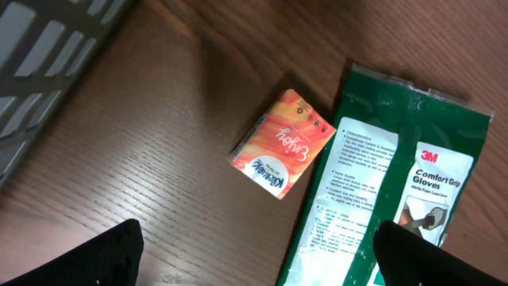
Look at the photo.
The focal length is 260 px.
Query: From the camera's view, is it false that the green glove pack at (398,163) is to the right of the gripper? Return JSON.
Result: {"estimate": "no"}
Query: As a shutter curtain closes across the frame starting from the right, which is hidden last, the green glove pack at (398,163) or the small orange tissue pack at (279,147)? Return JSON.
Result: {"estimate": "the small orange tissue pack"}
